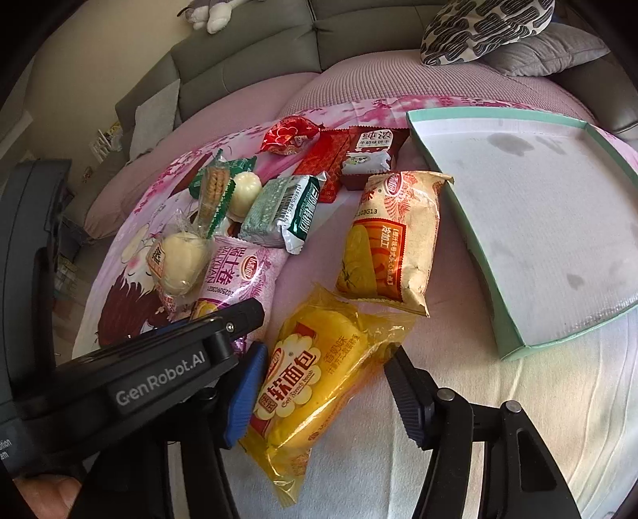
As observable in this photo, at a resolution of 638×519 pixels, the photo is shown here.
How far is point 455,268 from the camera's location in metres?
0.132

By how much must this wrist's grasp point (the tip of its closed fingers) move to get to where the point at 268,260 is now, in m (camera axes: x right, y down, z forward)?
(-0.036, -0.051, 0.027)

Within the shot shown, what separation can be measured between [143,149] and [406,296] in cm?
134.2

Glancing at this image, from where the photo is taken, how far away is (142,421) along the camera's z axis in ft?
0.134

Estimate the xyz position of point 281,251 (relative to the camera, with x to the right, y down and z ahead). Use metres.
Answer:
(-0.028, -0.021, 0.163)

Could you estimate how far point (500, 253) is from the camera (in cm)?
12.3

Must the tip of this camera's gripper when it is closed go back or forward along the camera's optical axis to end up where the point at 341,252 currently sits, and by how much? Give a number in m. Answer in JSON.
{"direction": "forward", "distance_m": 0.035}

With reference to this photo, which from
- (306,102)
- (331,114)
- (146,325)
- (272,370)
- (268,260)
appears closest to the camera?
(272,370)

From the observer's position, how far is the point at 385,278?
0.106 metres

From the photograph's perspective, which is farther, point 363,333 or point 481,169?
point 481,169

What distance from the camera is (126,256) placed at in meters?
0.263

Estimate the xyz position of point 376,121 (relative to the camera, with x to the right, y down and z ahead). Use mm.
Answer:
(63, -193, 244)

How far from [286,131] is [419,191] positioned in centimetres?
18.5

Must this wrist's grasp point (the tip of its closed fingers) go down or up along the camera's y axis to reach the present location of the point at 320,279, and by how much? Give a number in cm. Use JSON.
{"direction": "up", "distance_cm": 3.8}

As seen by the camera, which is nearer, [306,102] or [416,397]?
[416,397]

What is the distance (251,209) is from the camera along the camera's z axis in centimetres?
18.3

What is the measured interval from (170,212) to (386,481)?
0.349 metres

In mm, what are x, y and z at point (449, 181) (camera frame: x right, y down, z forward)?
(75, -60, 124)

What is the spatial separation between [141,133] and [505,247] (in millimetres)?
1439

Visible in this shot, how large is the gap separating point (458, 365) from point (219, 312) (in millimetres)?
124

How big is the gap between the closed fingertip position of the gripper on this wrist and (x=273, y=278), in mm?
59

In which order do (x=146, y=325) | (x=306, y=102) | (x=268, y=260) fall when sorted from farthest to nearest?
(x=306, y=102) → (x=146, y=325) → (x=268, y=260)

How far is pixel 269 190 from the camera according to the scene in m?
0.183

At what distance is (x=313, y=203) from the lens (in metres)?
0.175

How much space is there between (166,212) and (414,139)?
308mm

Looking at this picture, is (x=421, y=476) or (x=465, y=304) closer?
(x=421, y=476)

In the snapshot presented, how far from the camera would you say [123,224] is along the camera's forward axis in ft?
1.079
